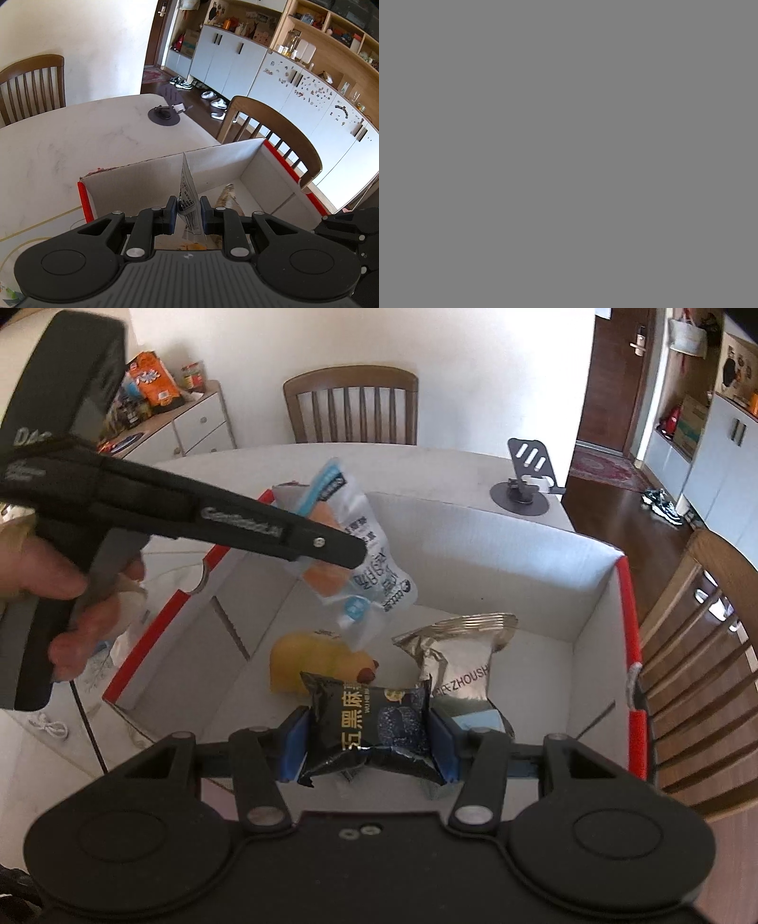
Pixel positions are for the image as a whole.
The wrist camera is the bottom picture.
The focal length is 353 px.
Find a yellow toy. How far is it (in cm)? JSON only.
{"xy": [308, 661], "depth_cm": 24.0}
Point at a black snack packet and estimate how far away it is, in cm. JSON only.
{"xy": [375, 730], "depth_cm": 12.6}
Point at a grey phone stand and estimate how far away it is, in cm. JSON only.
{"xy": [530, 470], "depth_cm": 36.4}
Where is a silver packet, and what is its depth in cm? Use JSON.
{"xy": [455, 654], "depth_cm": 23.1}
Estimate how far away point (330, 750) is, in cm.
12.2
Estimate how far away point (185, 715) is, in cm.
22.6
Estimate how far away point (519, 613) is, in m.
0.28
